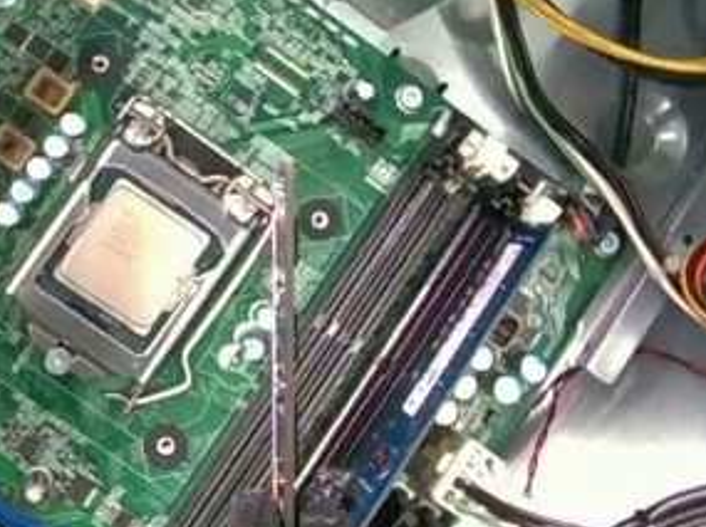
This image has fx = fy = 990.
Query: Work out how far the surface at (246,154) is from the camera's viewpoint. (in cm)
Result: around 27.2 centimeters
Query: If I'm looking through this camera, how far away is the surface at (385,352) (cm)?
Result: around 27.8 centimeters
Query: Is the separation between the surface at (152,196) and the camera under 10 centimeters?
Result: no
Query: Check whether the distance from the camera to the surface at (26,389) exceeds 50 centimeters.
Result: no
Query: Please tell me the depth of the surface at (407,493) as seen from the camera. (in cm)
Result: around 27.9 centimeters
